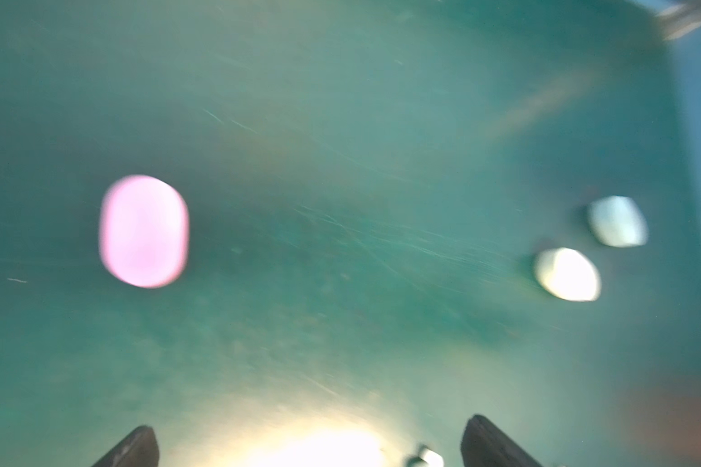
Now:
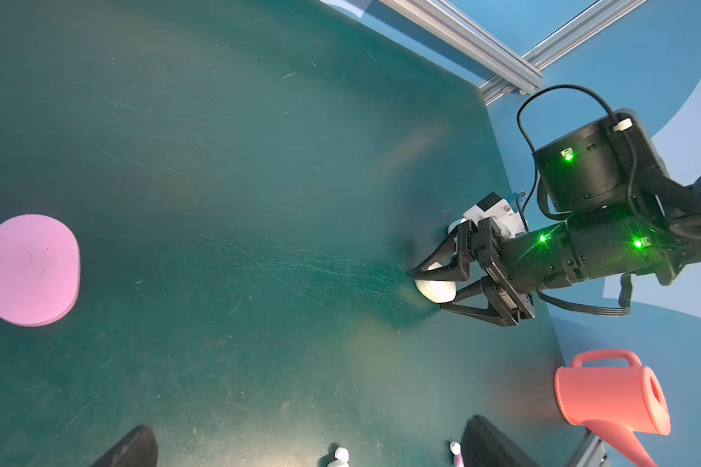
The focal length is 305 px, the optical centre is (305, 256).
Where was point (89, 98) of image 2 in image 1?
[194, 52]
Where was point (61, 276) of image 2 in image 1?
[168, 241]
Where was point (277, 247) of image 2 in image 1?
[377, 221]
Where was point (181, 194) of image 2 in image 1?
[279, 158]
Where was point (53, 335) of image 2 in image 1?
[160, 296]
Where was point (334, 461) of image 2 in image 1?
[420, 462]
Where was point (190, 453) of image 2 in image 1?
[277, 427]
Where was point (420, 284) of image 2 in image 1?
[543, 276]
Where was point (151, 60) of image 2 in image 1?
[254, 5]
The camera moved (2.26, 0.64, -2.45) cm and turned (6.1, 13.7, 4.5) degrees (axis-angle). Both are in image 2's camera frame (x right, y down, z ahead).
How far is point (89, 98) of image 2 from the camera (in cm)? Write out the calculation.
Match in image 1: (194, 52)
Lens distortion: small, but non-square pixels can throw off triangulation
Depth ≈ 22.6 cm
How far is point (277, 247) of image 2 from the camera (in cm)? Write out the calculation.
Match in image 1: (377, 221)
Lens distortion: small
Without the rotation = (377, 221) rotated by (-6.1, -13.7, -4.5) degrees = (301, 252)
Parallax in x = 301 − 277 = 24 px
Pixels from centre = 301 − 305 = -4 px
Depth = (focal length × move right − pixels from centre × move ahead) / parallax = (305 × 2.26 − (-4) × (-2.45)) / 24 = (689.3 − 9.8) / 24 = 679.5 / 24 = 28.3 cm
